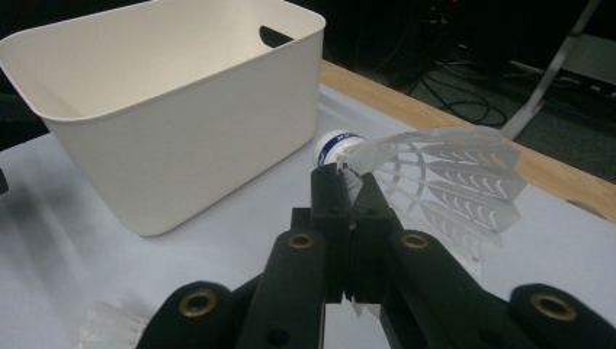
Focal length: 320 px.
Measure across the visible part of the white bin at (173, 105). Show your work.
True size: about 23.0 cm
Edges: (58, 140), (318, 78)
Size in pixels = sqrt((318 - 58)^2 + (140 - 78)^2) = 267 px
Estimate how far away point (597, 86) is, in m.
1.604
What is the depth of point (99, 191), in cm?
24.6
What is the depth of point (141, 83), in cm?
37.9
